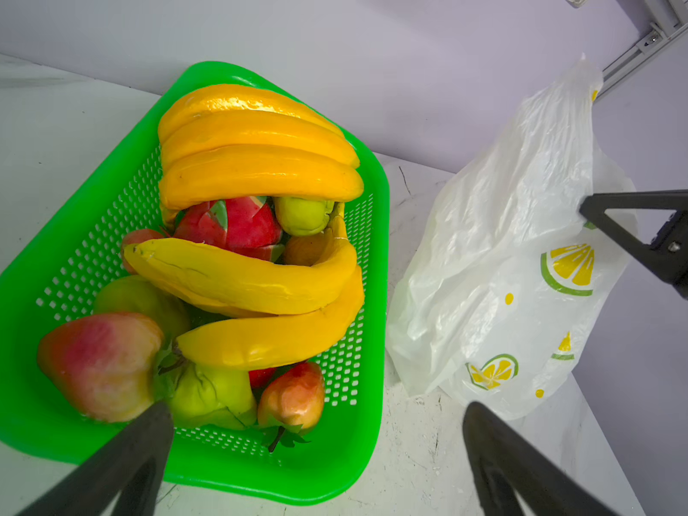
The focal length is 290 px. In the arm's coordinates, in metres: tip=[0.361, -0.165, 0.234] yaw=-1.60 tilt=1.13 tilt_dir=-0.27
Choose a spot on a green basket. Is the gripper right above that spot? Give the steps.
Green basket: at (4, 366)
Spot straight below the gripper: (227, 447)
Offset right in the picture ≈ -0.125 m
Offset up in the picture ≈ 0.031 m
Picture right, in the arm's axes = (cos(yaw), sin(yaw)) = (cos(-1.60), sin(-1.60)) = (-0.029, -1.000)
Picture up, in the arm's axes = (-sin(yaw), cos(yaw)) = (1.000, -0.029)
Move = offset right · picture right + offset up · picture up = -0.125 · (-0.029, -1.000) + 0.031 · (1.000, -0.029) = (0.035, 0.124) m
Goal = tip + move = (0.361, -0.165) + (0.035, 0.124) = (0.396, -0.041) m
Distance to move = √(0.035² + 0.124²) = 0.129 m
Lined up (within 0.02 m)? 0.129 ≥ 0.02, so no
